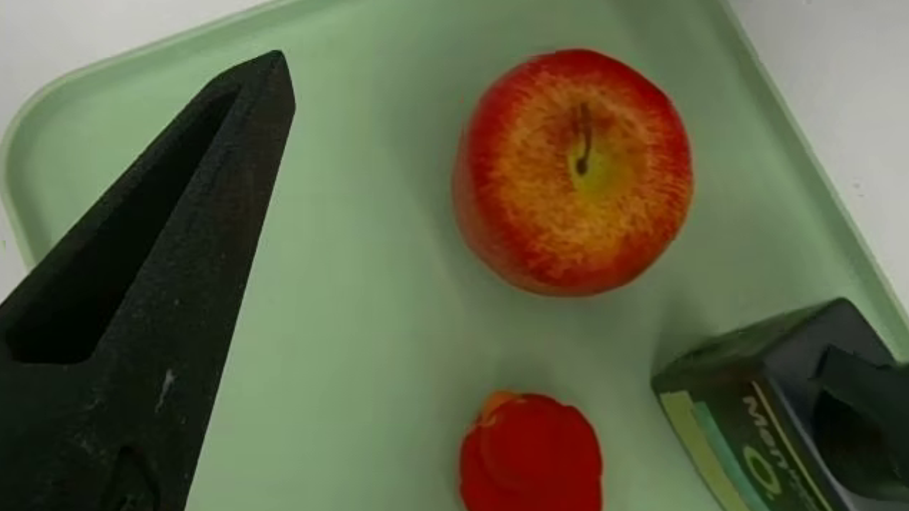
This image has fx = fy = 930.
A string stretched from the apple @ x=571, y=162 to the bottle @ x=845, y=441 would measure 11 centimeters.
The apple @ x=571, y=162 measures 7 centimeters across.
Looking through the camera, the bottle @ x=845, y=441 is about 22 centimeters away.
The image puts the apple @ x=571, y=162 at a depth of 29 centimeters.
